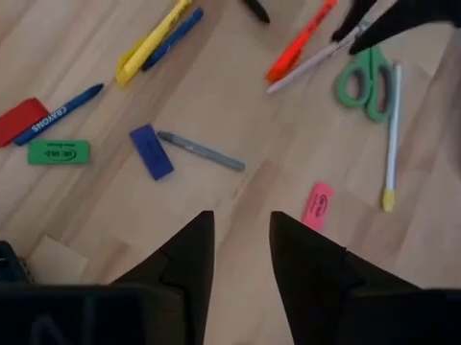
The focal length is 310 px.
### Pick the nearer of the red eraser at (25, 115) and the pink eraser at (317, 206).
Looks like the red eraser.

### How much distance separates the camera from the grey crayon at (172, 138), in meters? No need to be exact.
The camera is 0.29 meters from the grey crayon at (172, 138).

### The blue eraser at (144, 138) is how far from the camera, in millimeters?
281 millimeters.

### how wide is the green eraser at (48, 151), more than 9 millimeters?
Yes.

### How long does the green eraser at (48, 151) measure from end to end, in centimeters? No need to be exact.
It comes to about 5 centimeters.

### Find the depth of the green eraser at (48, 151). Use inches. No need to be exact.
Maybe 10 inches.

